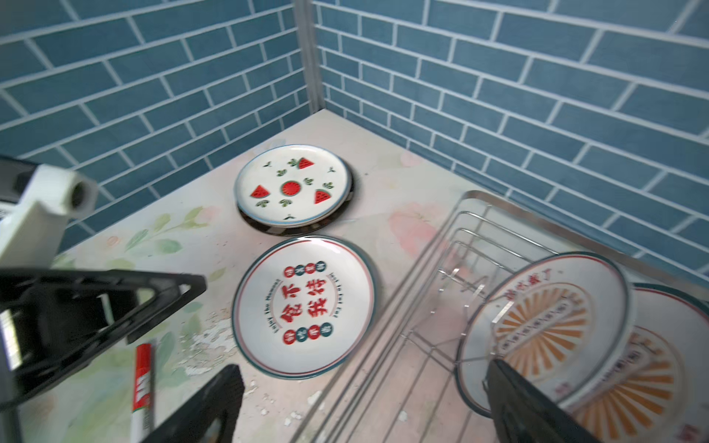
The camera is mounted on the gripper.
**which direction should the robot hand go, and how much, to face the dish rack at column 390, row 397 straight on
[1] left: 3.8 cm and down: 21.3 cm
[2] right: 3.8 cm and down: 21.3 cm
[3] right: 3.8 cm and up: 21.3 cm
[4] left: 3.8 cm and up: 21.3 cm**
2

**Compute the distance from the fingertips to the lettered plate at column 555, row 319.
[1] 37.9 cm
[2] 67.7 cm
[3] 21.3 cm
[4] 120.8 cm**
3

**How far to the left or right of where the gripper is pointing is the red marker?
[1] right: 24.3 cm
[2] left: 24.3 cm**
2

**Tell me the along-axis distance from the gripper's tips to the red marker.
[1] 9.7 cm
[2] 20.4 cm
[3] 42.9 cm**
1

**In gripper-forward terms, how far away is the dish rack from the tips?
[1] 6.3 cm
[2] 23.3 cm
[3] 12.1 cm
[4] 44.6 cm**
3

